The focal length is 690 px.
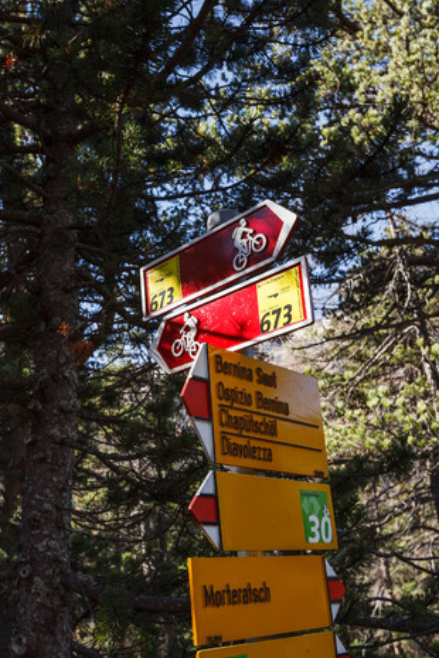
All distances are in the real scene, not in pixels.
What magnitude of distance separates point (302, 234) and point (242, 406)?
2.79 metres

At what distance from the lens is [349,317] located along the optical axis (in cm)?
981

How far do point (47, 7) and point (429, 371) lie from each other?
242 inches

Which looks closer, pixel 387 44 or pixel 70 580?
pixel 70 580

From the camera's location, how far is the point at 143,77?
381cm

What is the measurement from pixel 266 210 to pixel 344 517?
101 inches

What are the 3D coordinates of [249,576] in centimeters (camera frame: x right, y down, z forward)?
(11, 91, 250)

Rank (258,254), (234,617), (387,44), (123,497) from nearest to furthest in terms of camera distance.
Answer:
1. (234,617)
2. (258,254)
3. (123,497)
4. (387,44)

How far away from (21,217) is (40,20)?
1.35 metres

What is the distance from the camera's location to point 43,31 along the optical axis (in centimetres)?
480

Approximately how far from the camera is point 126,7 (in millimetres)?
3527

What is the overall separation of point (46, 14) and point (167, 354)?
9.21ft

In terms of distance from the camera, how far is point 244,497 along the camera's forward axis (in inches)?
102

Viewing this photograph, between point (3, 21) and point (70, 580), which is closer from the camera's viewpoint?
point (70, 580)

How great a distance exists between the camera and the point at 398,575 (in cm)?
1102

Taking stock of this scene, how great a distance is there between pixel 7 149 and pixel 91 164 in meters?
1.38

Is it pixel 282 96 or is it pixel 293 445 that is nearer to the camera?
pixel 293 445

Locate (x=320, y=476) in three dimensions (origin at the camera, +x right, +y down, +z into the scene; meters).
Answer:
(0.47, 0.69, 3.21)

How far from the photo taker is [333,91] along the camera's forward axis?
9.43m

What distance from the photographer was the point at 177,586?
5.20m

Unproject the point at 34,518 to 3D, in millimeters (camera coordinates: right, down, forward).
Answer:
(-1219, 1253, 4433)

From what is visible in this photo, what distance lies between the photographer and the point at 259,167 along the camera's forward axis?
540 centimetres

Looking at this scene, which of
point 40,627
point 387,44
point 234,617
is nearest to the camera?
point 234,617
